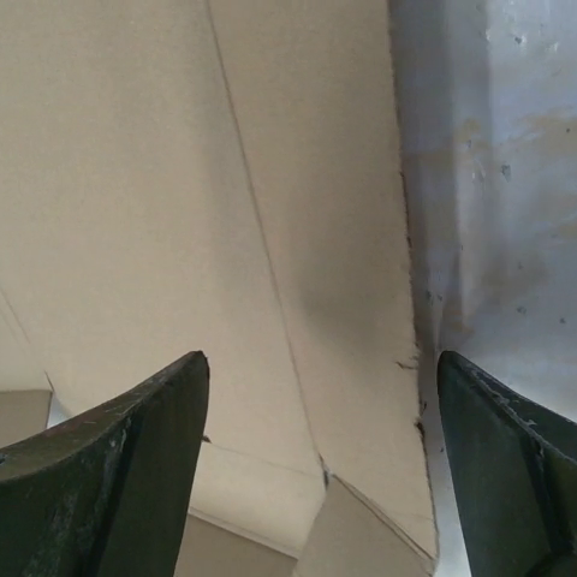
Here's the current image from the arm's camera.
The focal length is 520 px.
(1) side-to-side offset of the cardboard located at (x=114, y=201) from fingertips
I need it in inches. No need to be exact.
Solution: 3 in to the left
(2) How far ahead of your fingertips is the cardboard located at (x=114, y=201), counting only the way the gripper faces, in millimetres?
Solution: 65 mm
